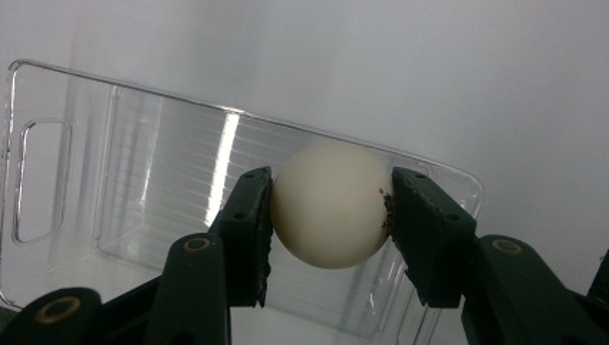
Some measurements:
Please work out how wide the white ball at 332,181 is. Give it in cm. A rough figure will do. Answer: 3 cm
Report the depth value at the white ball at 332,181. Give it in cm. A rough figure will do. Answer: 8 cm
